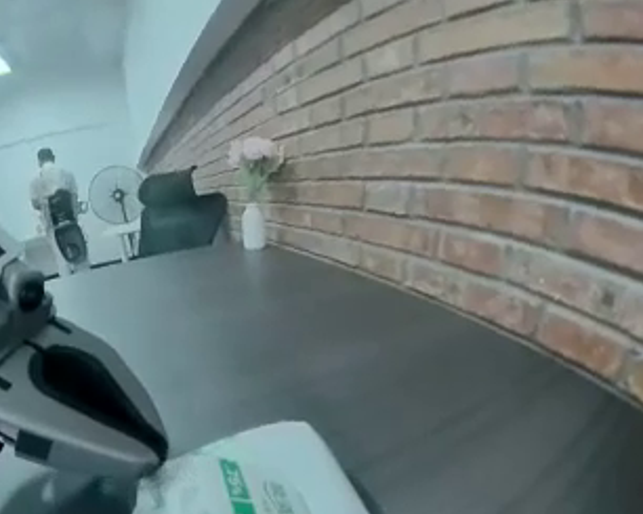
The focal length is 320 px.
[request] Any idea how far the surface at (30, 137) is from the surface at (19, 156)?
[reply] 10.1 inches
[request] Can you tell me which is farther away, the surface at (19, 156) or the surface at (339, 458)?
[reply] the surface at (19, 156)
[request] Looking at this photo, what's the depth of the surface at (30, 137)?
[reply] 116.4 inches
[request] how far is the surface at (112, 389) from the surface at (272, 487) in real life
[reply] 4.4 inches
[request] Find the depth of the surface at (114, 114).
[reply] 139.1 inches
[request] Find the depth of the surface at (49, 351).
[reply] 5.3 inches
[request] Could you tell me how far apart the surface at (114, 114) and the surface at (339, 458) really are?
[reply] 182.4 inches
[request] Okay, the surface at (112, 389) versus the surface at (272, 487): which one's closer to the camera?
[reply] the surface at (272, 487)
